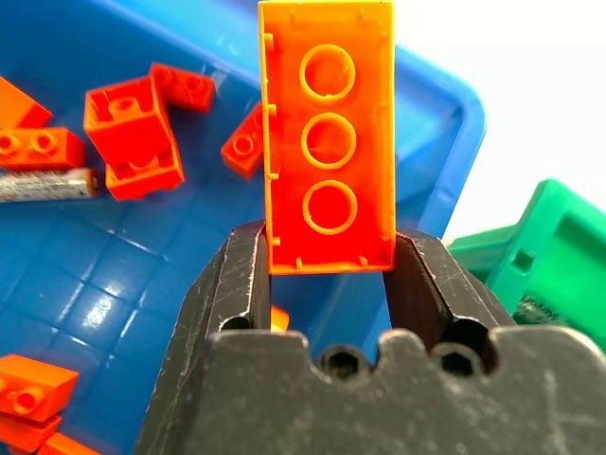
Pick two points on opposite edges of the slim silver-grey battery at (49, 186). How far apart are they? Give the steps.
Real span ≈ 1.2 cm
Edges: (48, 171), (50, 199)
Span in the image = sqrt((50 - 48)^2 + (199 - 171)^2) = 28 px
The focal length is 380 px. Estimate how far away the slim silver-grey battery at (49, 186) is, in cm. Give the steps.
Depth = focal length * real span / span in the image = 380 * 1.2 / 28 = 16.3 cm
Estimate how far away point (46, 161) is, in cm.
15.8
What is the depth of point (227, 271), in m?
0.069
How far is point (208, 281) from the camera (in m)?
0.070
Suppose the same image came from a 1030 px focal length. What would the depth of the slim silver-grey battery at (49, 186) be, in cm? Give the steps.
Depth = focal length * real span / span in the image = 1030 * 1.2 / 28 = 44.1 cm
